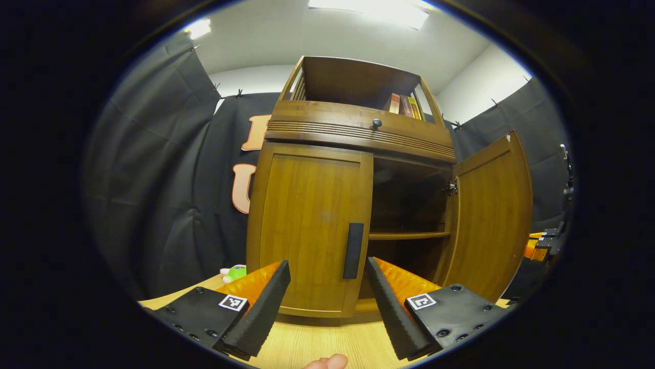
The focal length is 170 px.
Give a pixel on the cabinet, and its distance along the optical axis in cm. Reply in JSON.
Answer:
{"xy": [353, 138], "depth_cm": 40.1}

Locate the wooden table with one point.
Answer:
(327, 343)

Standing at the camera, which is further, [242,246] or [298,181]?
[242,246]

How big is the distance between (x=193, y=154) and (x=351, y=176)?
1019mm

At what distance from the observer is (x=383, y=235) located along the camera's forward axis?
0.375 metres

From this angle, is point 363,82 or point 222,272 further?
point 363,82

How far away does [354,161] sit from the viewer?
15.64 inches

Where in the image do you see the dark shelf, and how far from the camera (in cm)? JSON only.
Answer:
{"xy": [409, 236], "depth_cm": 37.2}

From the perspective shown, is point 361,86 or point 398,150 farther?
point 361,86

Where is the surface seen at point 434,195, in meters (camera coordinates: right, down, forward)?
(0.378, 0.030, 0.487)

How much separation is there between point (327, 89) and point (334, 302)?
3.567 ft

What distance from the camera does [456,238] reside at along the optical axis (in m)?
0.328

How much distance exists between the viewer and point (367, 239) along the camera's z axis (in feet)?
1.176

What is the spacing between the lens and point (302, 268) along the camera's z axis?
1.114 ft

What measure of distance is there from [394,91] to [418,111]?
0.254 metres

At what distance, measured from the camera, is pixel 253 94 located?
1.053 metres

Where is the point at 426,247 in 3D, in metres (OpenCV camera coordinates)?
(0.362, 0.248, 0.481)

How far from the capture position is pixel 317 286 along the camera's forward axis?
1.082 feet

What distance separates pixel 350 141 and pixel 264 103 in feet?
3.280

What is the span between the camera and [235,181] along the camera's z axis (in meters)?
0.886
